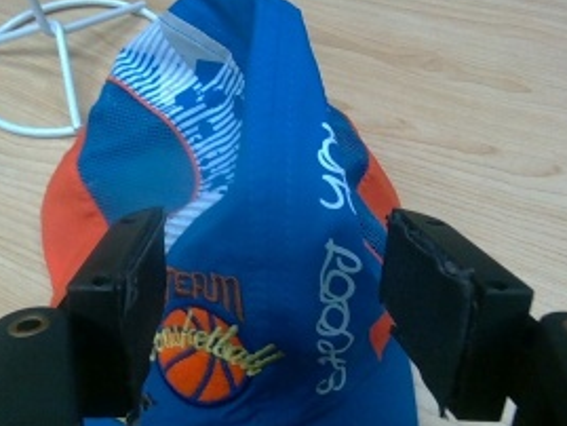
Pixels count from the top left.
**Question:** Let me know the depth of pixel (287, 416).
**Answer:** 14.4 centimetres, roughly.

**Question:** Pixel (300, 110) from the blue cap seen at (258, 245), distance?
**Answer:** They're about 4.3 centimetres apart.

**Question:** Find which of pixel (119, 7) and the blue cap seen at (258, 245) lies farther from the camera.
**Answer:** The farther one is pixel (119, 7).

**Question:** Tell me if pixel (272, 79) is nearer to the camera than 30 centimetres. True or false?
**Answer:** true

